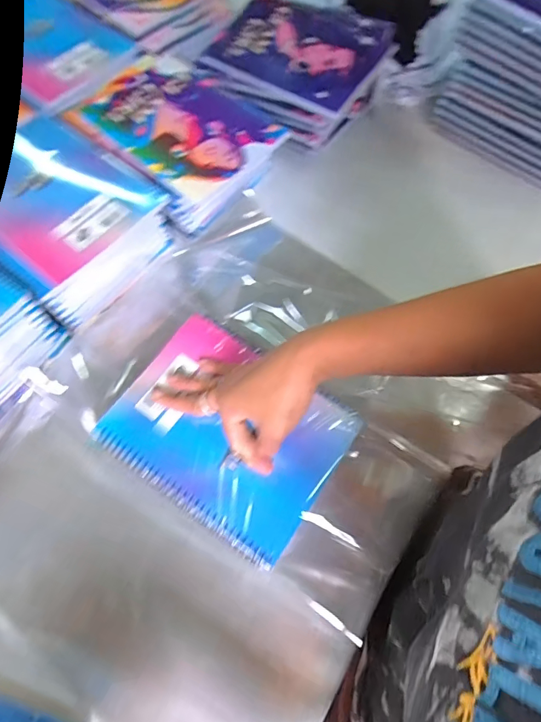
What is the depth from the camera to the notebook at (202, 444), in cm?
39.4
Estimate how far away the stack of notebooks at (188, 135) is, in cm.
52.6
